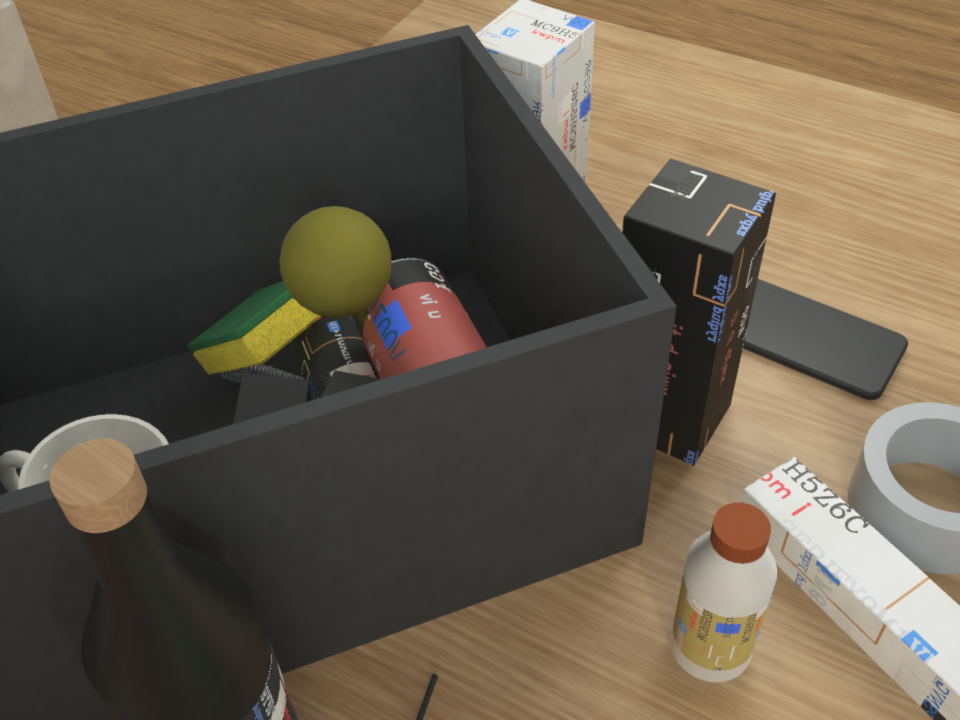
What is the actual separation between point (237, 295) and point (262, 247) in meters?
0.047

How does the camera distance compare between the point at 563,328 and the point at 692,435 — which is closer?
the point at 563,328

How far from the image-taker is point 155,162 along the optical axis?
0.715 meters

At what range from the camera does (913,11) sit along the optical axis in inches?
106.41

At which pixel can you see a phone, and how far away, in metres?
[823, 341], 0.819 metres

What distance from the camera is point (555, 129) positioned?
31.45 inches

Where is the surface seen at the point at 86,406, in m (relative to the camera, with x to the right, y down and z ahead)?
(-0.294, 0.035, 0.805)

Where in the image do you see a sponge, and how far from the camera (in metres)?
[252, 331], 0.677 metres

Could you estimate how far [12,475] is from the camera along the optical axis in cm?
65.3

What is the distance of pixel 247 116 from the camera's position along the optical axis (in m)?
0.716

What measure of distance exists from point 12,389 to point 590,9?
88.62 inches

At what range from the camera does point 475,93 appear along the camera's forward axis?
0.737 meters

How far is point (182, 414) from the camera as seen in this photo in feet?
2.613

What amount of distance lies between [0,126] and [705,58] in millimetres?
1620

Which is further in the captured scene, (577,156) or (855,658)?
(577,156)

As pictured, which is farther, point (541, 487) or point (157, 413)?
point (157, 413)

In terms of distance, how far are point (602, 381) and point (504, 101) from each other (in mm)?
213

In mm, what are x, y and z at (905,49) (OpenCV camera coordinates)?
(1020, -745, 2587)

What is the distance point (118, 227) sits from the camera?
2.424 feet
